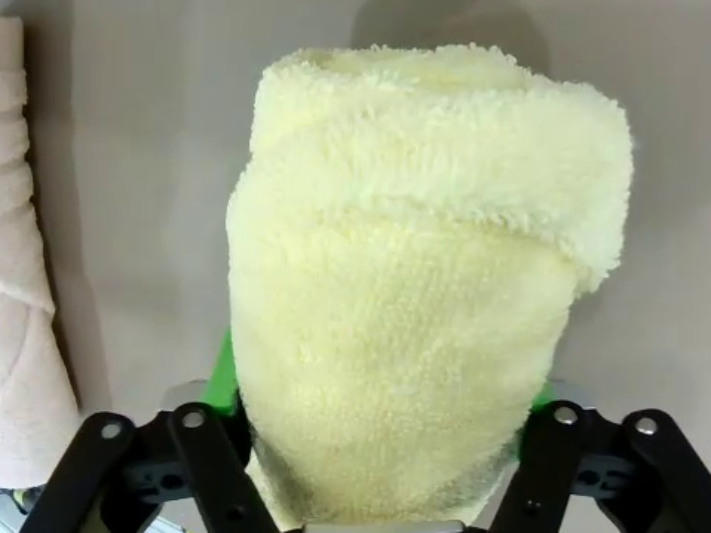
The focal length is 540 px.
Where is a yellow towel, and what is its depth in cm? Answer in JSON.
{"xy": [422, 270], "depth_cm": 8.2}
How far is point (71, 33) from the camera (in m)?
0.168
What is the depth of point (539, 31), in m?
0.129
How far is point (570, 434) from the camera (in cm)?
9.2
